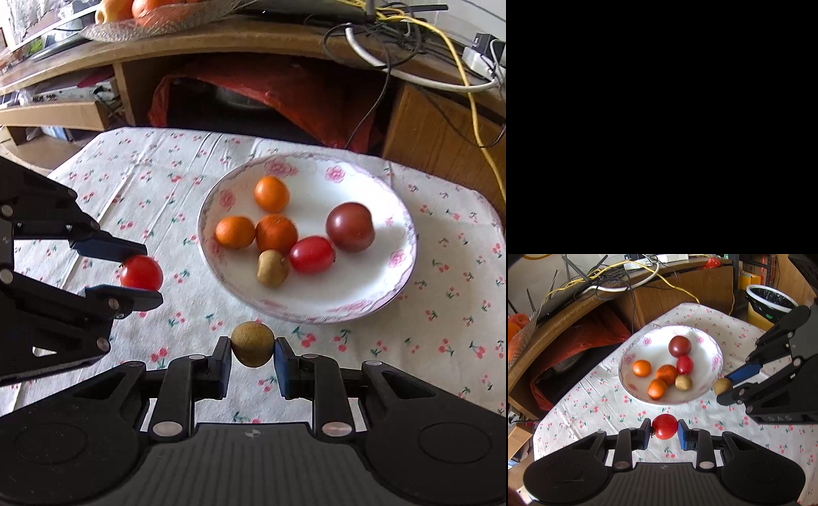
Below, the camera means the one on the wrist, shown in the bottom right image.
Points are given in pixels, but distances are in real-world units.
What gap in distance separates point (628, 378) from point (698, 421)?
0.132 meters

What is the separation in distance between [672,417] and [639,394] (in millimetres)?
79

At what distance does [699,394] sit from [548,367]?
14.00 inches

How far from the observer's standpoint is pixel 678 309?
34.9 cm

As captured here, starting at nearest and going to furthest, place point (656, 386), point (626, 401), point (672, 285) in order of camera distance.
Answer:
point (656, 386), point (626, 401), point (672, 285)

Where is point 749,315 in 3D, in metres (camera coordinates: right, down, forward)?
(0.372, -0.317, 0.490)

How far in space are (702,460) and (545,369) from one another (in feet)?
1.286

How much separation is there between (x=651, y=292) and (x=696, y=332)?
0.162 meters

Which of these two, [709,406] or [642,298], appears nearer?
[709,406]

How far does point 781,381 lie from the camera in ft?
0.255

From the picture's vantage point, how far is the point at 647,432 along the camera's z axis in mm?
124

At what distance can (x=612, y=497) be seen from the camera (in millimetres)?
37

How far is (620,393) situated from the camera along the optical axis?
248mm

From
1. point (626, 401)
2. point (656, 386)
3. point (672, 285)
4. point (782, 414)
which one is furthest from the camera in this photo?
point (672, 285)

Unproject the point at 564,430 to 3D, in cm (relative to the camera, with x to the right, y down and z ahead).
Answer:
(-18.9, 8.0, 21.7)

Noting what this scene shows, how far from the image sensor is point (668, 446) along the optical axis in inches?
7.36

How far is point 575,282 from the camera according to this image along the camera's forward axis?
30.3cm

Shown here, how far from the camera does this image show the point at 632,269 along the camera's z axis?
0.367 m

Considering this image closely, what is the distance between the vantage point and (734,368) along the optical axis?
0.235 meters

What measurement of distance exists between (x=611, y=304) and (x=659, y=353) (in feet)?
1.141

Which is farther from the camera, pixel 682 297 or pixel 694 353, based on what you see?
pixel 682 297

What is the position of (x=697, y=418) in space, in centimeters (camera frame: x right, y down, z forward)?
(5.0, 4.4, 20.3)

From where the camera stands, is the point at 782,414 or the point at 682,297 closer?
the point at 782,414
